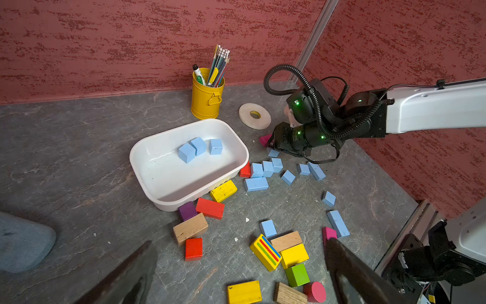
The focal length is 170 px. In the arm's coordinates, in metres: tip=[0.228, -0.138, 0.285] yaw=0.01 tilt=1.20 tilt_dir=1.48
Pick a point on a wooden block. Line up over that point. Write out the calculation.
Wooden block: pixel (191, 228)
Going straight down, the gripper lands at: (199, 290)
Error right in the picture ≈ -0.031 m
Error up in the picture ≈ 0.085 m
Picture right, in the arm's axes = (cos(yaw), sin(yaw)) = (cos(0.01), sin(0.01)) = (1.000, 0.010)
Picture up, in the arm's axes = (-sin(yaw), cos(yaw)) = (-0.010, 1.000)
Move = error right × picture right + error up × picture up = -0.031 × (1.000, 0.010) + 0.085 × (-0.010, 1.000) = (-0.032, 0.085) m
Goal = tip + move = (0.228, -0.138) + (-0.032, 0.085) = (0.196, -0.053) m
Distance to move = √((-0.032)² + 0.085²) = 0.091 m
Lined up before the move (within 0.02 m)? 0.091 ≥ 0.02, so no
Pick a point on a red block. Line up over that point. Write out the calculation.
Red block: pixel (211, 208)
Going straight down, the gripper lands at: (199, 290)
Error right in the picture ≈ 0.004 m
Error up in the picture ≈ 0.133 m
Picture right, in the arm's axes = (cos(yaw), sin(yaw)) = (cos(0.01), sin(0.01)) = (1.000, 0.010)
Picture up, in the arm's axes = (-sin(yaw), cos(yaw)) = (-0.010, 1.000)
Move = error right × picture right + error up × picture up = 0.004 × (1.000, 0.010) + 0.133 × (-0.010, 1.000) = (0.003, 0.133) m
Goal = tip + move = (0.228, -0.138) + (0.003, 0.133) = (0.231, -0.005) m
Distance to move = √(0.003² + 0.133²) = 0.133 m
Lined up before the move (within 0.02 m)? 0.133 ≥ 0.02, so no
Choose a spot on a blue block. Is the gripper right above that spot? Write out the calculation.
Blue block: pixel (333, 214)
Going straight down, the gripper lands at: (199, 290)
Error right in the picture ≈ 0.325 m
Error up in the picture ≈ 0.155 m
Picture right, in the arm's axes = (cos(yaw), sin(yaw)) = (cos(0.01), sin(0.01)) = (1.000, 0.010)
Picture up, in the arm's axes = (-sin(yaw), cos(yaw)) = (-0.010, 1.000)
Move = error right × picture right + error up × picture up = 0.325 × (1.000, 0.010) + 0.155 × (-0.010, 1.000) = (0.323, 0.158) m
Goal = tip + move = (0.228, -0.138) + (0.323, 0.158) = (0.551, 0.020) m
Distance to move = √(0.323² + 0.158²) = 0.360 m
Lined up (within 0.02 m)? 0.360 ≥ 0.02, so no
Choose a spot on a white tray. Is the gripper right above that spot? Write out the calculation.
White tray: pixel (174, 182)
Going straight down, the gripper lands at: (199, 290)
Error right in the picture ≈ -0.086 m
Error up in the picture ≈ 0.187 m
Picture right, in the arm's axes = (cos(yaw), sin(yaw)) = (cos(0.01), sin(0.01)) = (1.000, 0.010)
Picture up, in the arm's axes = (-sin(yaw), cos(yaw)) = (-0.010, 1.000)
Move = error right × picture right + error up × picture up = -0.086 × (1.000, 0.010) + 0.187 × (-0.010, 1.000) = (-0.088, 0.186) m
Goal = tip + move = (0.228, -0.138) + (-0.088, 0.186) = (0.140, 0.048) m
Distance to move = √((-0.088)² + 0.186²) = 0.206 m
Lined up (within 0.02 m)? 0.206 ≥ 0.02, so no
